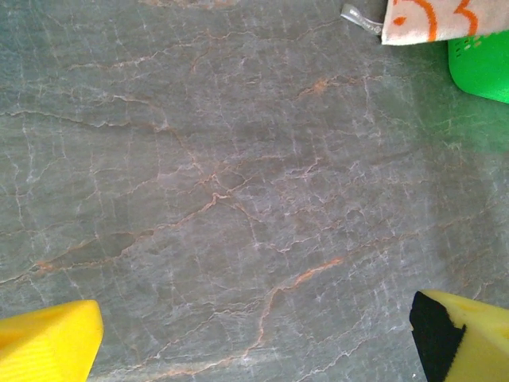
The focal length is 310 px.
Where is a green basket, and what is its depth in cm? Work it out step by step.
Pixel: (481, 67)
Opposite edges: (478, 37), (478, 95)
Size in pixels = 95 - 37 = 58 px
Actual size ≈ 6.7 cm
Distance = focal length * actual size / size in pixels = 310 * 6.7 / 58 = 35.8 cm
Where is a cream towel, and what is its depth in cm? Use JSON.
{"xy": [429, 19], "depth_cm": 34.4}
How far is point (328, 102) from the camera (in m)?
0.306
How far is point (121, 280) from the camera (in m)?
0.215
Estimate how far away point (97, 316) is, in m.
0.092
